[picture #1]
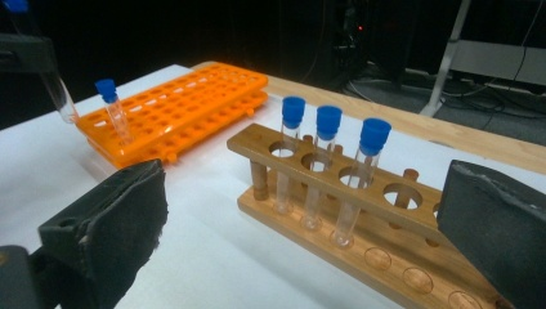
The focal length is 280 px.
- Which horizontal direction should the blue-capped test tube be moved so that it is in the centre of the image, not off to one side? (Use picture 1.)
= left
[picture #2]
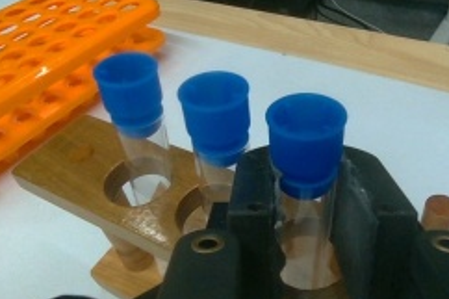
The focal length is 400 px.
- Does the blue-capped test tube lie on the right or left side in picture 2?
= left
